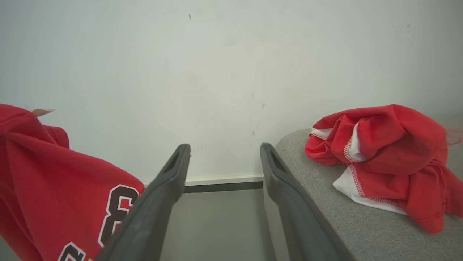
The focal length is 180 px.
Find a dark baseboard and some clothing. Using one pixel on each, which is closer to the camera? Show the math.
Dark baseboard: at (212, 187), depth ≈ 70.4 cm
Clothing: at (383, 140), depth ≈ 19.9 cm
Comparison: 19.9 < 70.4
Closer: clothing
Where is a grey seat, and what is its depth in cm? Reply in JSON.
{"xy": [381, 236], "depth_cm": 19.5}
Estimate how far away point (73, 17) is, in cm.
41.1
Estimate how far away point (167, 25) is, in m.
0.427
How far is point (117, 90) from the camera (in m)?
0.508
